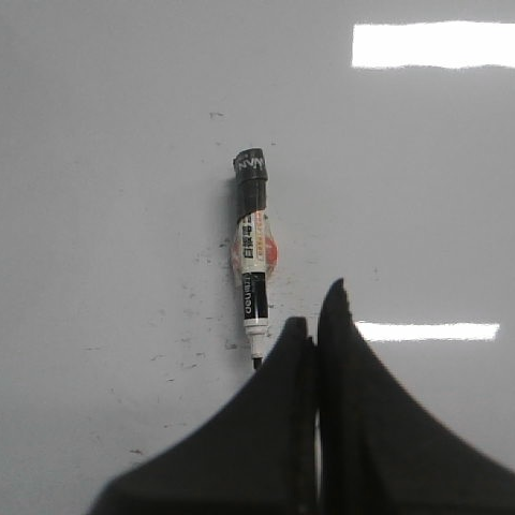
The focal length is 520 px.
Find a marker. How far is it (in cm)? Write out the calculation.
Location: (254, 252)
Edges: (232, 258), (276, 258)
Span in the image = 276 − 232 = 44 px
True span ≈ 2.8 cm
Distance from the camera = focal length × true span ÷ span in the image = 520 × 2.8 ÷ 44 = 33.1 cm
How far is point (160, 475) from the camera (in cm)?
5.9
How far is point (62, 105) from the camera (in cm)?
36.5
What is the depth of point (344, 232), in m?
0.356
